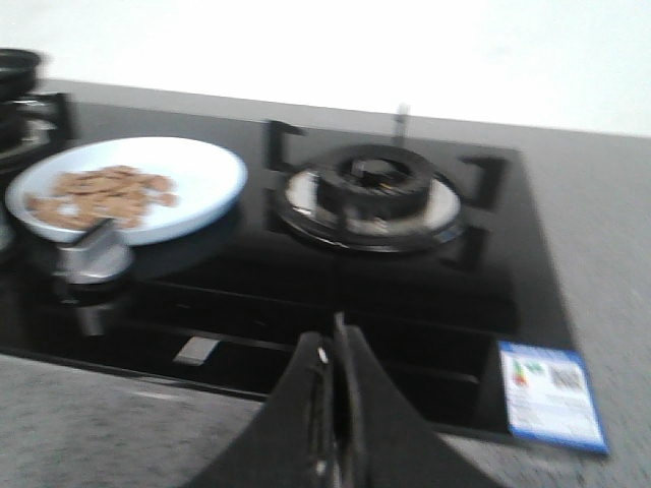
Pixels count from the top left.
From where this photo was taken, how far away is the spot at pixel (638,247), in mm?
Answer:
Roughly 421 mm from the viewpoint.
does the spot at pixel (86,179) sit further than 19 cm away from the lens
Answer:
yes
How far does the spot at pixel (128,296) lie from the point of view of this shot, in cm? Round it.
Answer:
I'd estimate 34 cm.
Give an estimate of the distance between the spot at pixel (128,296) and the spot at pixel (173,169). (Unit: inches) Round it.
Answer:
The distance is about 7 in.
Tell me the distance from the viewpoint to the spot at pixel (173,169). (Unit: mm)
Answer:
Around 491 mm.
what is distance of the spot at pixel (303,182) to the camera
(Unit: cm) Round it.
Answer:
Depth: 47 cm.
